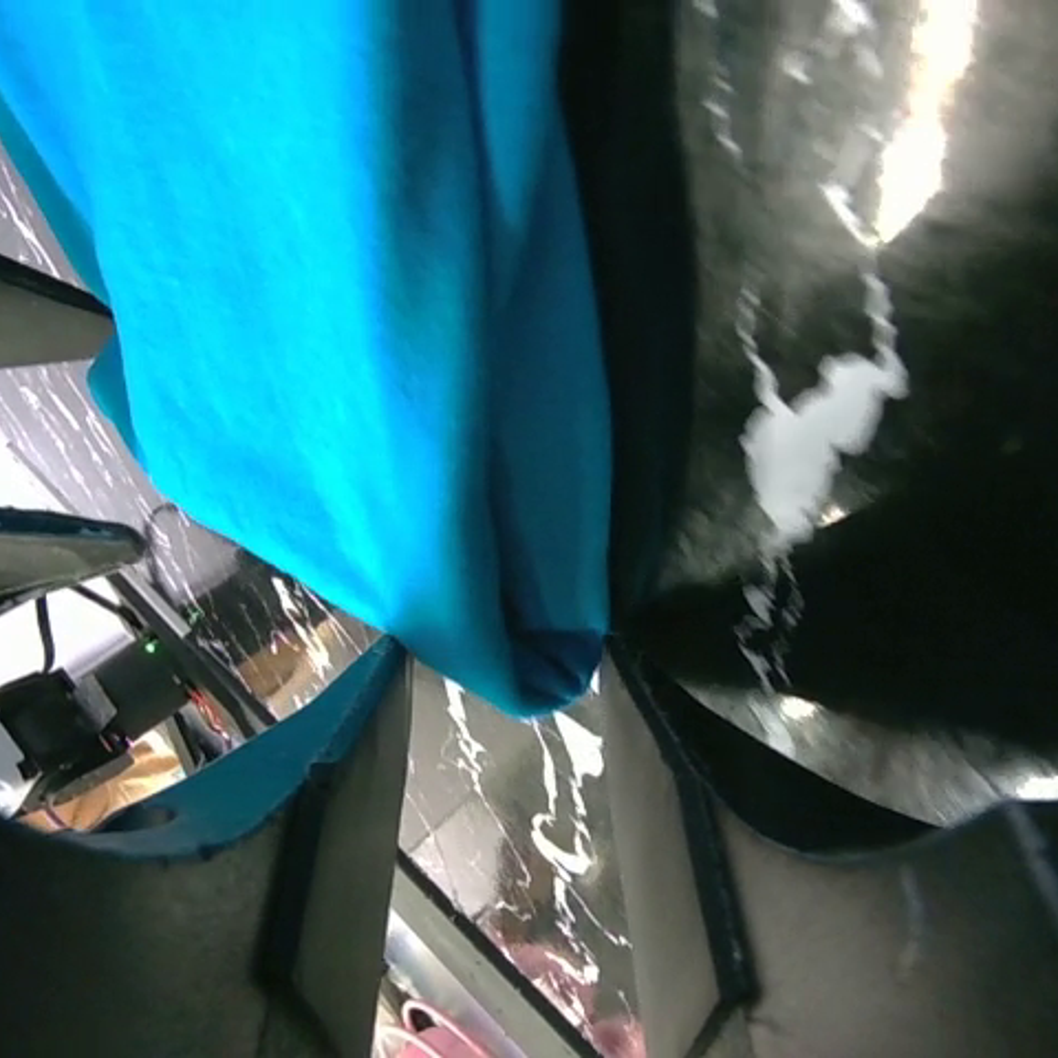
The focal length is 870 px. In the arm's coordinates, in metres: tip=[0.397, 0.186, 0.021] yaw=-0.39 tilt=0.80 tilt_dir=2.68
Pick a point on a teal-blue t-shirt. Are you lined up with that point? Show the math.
Teal-blue t-shirt: at (311, 199)
Where the gripper would land if lowered vertically: (561, 603)
Offset right in the image ~ -0.018 m
Offset up in the image ~ 0.078 m
Image right, in the arm's axes = (cos(yaw), sin(yaw)) = (cos(-0.39), sin(-0.39)) = (0.925, -0.380)
Image up, in the arm's axes = (-sin(yaw), cos(yaw)) = (0.380, 0.925)
Move = offset right * image right + offset up * image up = -0.018 * (0.925, -0.380) + 0.078 * (0.380, 0.925) = (0.013, 0.079) m
New position = tip + move = (0.397, 0.186) + (0.013, 0.079) = (0.410, 0.265) m
Distance to move = sqrt(0.013**2 + 0.079**2) = 0.080 m
Lined up (within 0.02 m)? 0.080 >= 0.02, so no
